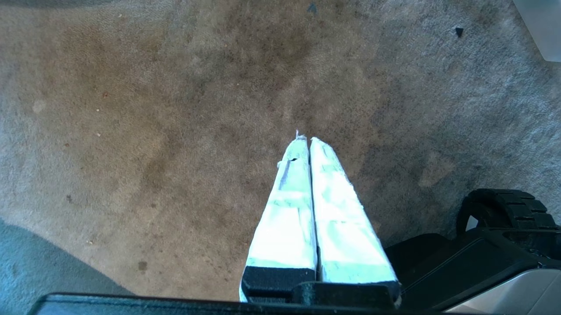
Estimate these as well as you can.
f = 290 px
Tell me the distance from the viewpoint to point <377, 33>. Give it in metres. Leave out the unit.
0.44

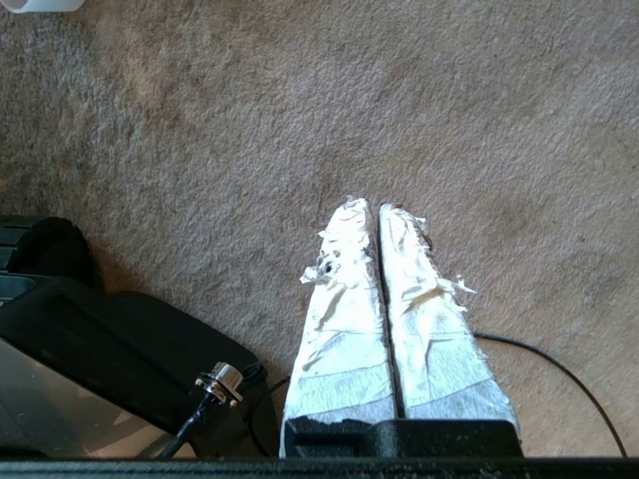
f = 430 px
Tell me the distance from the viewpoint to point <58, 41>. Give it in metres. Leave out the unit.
0.44

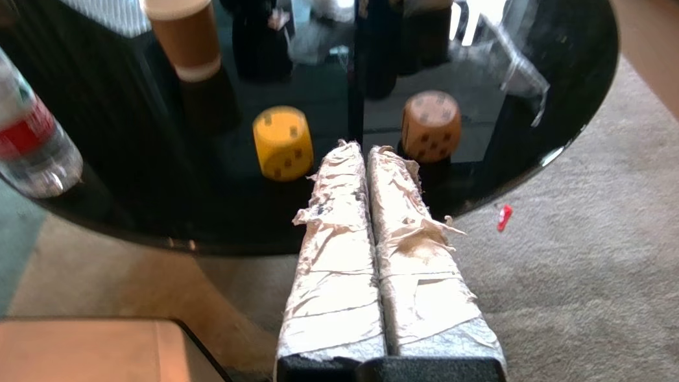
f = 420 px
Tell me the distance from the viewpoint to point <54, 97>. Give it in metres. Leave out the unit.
0.50

